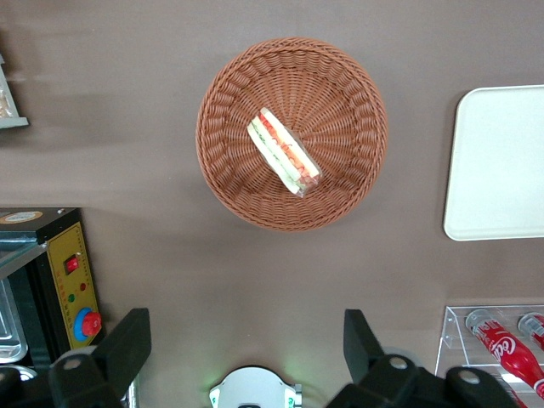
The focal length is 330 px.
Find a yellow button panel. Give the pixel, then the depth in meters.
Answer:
(72,276), 0.564 meters

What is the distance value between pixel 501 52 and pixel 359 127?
24.6 centimetres

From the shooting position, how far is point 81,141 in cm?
56.1

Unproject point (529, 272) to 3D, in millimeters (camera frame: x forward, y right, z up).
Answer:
(634, 495, -124)

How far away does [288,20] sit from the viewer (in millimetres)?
503

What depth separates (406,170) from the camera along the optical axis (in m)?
0.574

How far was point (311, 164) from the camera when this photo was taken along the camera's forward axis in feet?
1.496

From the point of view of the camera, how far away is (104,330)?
0.681 m

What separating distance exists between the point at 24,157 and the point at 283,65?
473 mm

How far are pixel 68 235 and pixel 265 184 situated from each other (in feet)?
1.136

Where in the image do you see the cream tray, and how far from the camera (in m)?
[501, 161], 0.566 m

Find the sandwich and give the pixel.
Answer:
(283,153)

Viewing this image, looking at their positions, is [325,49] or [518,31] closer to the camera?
[325,49]

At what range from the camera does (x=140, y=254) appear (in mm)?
628

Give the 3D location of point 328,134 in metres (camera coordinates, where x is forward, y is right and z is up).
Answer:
(0.543, 0.089, 0.121)

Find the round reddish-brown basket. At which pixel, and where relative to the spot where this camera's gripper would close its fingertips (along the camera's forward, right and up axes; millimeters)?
(223, 183), offset (376, -72, 94)

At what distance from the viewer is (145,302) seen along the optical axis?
0.660m

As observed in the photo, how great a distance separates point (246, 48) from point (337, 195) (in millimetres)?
268

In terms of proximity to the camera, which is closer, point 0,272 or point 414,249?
point 0,272

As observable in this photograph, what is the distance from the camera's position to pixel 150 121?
21.67 inches

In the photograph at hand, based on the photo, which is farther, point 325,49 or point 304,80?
point 304,80
